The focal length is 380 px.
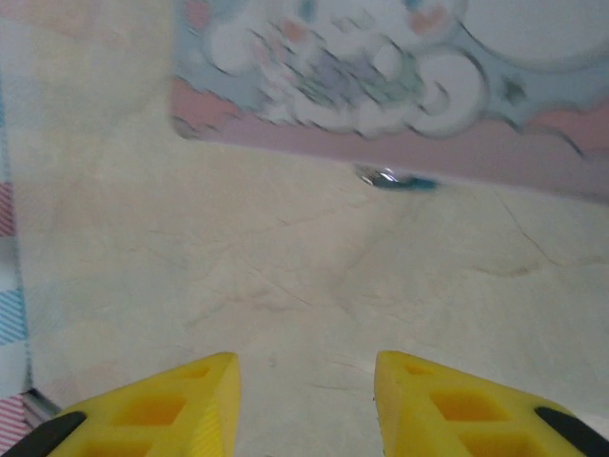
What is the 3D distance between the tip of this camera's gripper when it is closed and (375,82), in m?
0.080

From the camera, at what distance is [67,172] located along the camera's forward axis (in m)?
0.420

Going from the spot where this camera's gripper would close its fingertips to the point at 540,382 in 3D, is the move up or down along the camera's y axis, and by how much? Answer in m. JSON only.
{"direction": "down", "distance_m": 0.027}

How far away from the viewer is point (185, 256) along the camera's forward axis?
0.966 ft

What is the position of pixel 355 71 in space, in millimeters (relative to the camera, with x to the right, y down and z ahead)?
(16, -46, 108)

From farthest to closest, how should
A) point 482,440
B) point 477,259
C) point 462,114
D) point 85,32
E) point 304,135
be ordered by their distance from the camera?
point 85,32, point 477,259, point 304,135, point 462,114, point 482,440

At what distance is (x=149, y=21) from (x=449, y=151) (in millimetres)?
293

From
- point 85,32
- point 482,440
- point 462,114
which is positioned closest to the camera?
point 482,440

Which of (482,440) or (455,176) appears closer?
(482,440)

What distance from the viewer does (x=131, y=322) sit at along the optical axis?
360 mm

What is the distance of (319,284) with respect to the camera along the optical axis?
0.708 feet

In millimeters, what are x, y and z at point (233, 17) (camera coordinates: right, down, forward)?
(-24, -77, 135)

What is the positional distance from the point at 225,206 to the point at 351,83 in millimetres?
167

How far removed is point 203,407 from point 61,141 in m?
0.458

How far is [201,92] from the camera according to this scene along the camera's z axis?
15.0cm

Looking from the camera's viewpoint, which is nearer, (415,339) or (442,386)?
(442,386)

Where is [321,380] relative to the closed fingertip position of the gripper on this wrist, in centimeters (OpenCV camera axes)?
(1.1, 5.5, 12.9)

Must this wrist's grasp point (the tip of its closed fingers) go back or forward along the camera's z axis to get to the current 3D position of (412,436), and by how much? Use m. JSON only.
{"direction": "back", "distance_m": 0.028}

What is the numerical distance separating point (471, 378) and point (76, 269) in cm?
46.1

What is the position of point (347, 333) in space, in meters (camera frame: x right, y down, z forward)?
(0.026, 0.058, 0.207)

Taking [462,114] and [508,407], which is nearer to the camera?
[508,407]

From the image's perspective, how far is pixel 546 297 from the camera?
5.79 inches

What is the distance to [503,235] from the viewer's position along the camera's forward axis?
0.507 ft

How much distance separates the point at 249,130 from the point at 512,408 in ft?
0.369

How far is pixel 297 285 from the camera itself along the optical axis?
8.90 inches

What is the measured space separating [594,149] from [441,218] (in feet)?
0.311

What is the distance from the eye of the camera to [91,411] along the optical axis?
0.210ft
